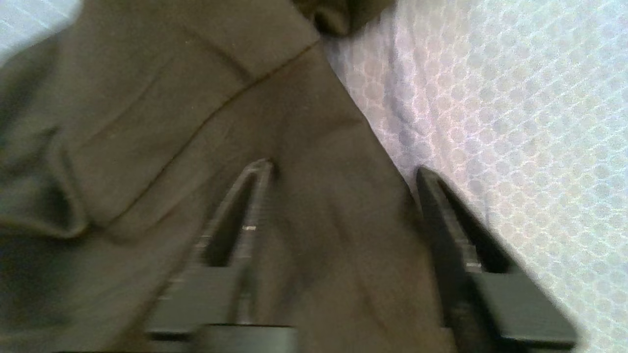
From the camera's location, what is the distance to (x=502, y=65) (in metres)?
0.141

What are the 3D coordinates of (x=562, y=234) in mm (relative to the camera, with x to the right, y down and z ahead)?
(119, 27, 149)

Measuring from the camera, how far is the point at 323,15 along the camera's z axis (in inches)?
4.89

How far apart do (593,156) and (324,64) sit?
139mm

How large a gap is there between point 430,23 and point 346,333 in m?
0.133

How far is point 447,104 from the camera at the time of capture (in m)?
0.140

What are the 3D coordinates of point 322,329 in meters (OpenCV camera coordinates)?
(0.003, 0.058, 0.120)

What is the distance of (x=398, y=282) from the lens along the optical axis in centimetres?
12.0

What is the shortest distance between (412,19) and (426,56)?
0.016 metres

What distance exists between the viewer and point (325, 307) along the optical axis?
0.120 m

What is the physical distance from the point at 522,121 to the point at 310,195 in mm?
106

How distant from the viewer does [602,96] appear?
0.146 metres

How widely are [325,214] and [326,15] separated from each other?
0.254 ft

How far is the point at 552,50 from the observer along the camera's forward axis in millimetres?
142

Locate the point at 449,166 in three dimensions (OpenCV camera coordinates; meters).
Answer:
(0.062, -0.005, 0.142)

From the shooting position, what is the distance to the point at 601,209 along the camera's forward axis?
150mm

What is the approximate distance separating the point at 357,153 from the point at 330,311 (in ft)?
0.199

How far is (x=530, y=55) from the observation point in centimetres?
14.2
